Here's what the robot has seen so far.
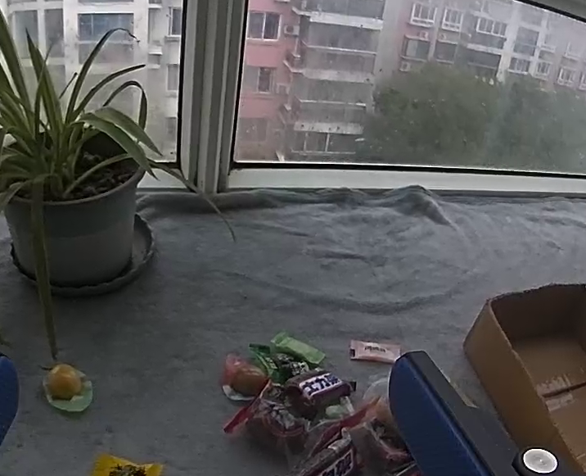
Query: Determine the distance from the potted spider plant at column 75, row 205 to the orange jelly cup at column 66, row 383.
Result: roughly 15 cm
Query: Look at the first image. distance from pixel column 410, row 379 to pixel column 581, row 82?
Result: roughly 84 cm
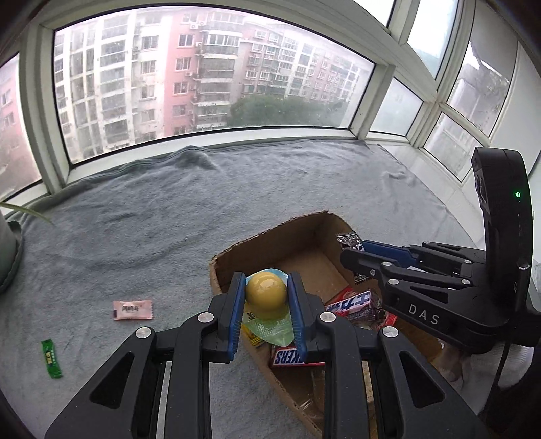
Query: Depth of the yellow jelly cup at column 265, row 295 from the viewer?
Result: roughly 11 cm
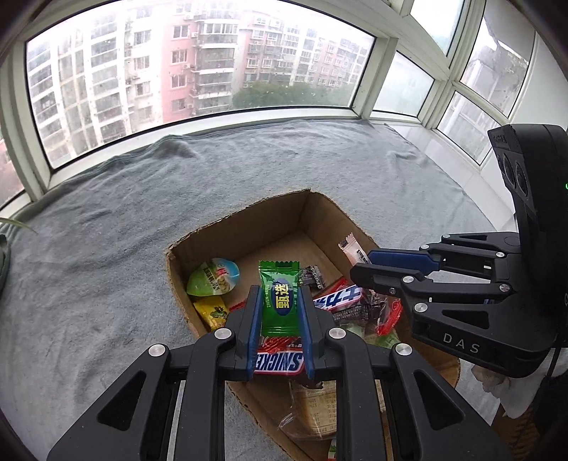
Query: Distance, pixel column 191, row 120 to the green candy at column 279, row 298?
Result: roughly 42 cm
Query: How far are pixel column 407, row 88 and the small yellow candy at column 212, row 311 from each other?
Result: roughly 109 cm
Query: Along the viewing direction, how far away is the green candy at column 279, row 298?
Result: roughly 12 cm
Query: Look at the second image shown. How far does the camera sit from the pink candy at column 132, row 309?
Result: roughly 18 cm
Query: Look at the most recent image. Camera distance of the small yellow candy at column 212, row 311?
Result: roughly 18 cm
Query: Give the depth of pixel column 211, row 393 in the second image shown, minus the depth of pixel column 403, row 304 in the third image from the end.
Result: -38 cm
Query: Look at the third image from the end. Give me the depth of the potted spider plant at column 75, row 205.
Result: roughly 39 cm
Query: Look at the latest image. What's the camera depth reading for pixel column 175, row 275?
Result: roughly 16 cm
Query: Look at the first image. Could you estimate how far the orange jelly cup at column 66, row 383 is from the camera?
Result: roughly 36 cm
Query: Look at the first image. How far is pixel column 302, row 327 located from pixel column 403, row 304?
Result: roughly 12 cm
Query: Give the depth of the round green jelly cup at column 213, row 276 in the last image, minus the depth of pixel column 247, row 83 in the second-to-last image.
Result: -19 cm
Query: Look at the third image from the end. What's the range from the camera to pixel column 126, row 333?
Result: roughly 43 cm
